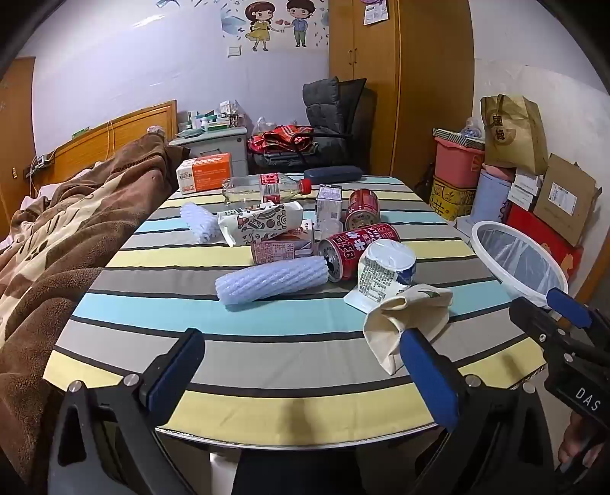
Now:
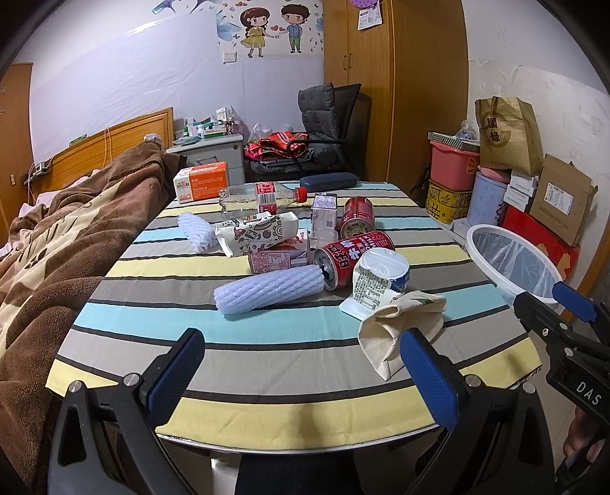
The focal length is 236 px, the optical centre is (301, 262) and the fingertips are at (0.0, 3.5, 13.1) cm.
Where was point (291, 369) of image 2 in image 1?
[294, 362]
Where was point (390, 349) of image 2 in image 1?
[395, 342]
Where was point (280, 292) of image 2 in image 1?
[284, 283]
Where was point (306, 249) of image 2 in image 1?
[310, 240]
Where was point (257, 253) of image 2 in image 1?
[260, 243]
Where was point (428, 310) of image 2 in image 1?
[435, 303]
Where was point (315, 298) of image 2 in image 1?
[319, 289]
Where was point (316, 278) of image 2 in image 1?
[320, 269]
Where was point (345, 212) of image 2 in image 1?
[350, 204]
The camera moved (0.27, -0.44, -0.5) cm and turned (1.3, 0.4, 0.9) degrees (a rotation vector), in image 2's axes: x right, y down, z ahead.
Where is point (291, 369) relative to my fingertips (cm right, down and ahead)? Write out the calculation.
Match in image 1: (294, 362)
Lens distortion: small
With the camera's turn undone = (294, 362) rotated by (-1.3, -0.4, -0.9) degrees = (294, 369)
Shift in x = 294 - 291 = 3 px, too small to triangulate
Depth by eye: about 18.1 cm
Right of the camera: about -0.9 cm
Down from the camera: about 8.9 cm
From the fingertips = (right, down, depth) - fingertips = (-0.9, 8.9, 18.1) - (0.0, 3.5, 13.1) = (-0.9, 5.4, 5.0) cm
Would the fingertips close on that exact spot? no
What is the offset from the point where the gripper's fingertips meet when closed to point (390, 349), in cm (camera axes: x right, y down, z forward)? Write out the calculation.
Match in image 1: (395, 342)
Lens distortion: too large to triangulate
Depth by eye: about 17.9 cm
Right of the camera: about 7.5 cm
Down from the camera: about 7.3 cm
From the fingertips = (right, down, depth) - fingertips = (7.5, 7.3, 17.9) - (0.0, 3.5, 13.1) = (7.5, 3.8, 4.8) cm
Would the fingertips close on that exact spot? no
